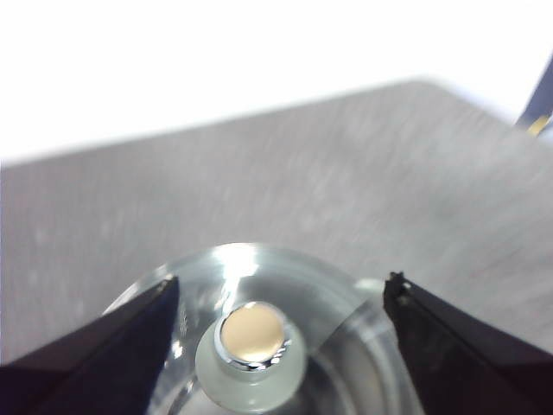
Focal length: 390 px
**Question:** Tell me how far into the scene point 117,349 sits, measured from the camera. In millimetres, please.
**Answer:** 90 mm

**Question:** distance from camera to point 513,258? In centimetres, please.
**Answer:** 58.1 cm

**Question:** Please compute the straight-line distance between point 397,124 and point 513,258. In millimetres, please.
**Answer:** 400 mm

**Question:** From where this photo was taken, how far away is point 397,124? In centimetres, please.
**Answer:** 87.1 cm

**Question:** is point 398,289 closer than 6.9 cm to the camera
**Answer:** nope

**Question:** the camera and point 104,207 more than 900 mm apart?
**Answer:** nope

